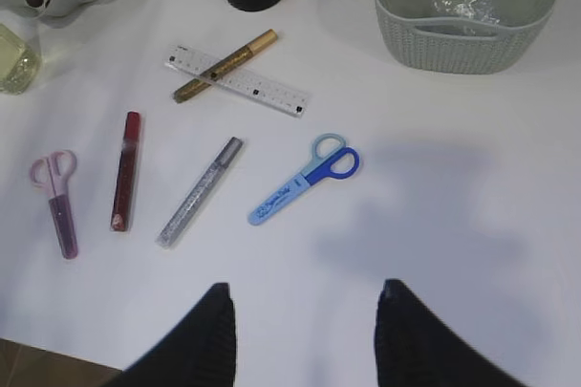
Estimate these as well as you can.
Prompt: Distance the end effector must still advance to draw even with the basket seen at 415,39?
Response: About 32.7 centimetres along the axis.

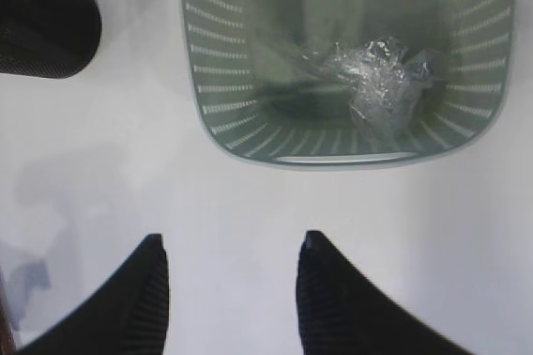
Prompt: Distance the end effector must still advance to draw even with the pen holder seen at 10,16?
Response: About 18.3 centimetres along the axis.

